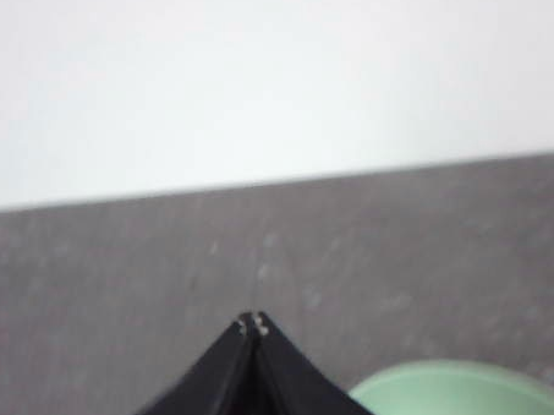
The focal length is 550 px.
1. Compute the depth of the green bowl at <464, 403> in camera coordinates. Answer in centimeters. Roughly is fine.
35 centimeters
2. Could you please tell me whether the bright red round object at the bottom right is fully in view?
The round object at the bottom right is actually pale green rather than red, and it is only partly in view.
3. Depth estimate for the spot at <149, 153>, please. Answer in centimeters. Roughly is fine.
81 centimeters
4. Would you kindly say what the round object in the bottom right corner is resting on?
It is resting on a dark grey surface.
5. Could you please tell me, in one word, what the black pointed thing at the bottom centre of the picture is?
Gripper
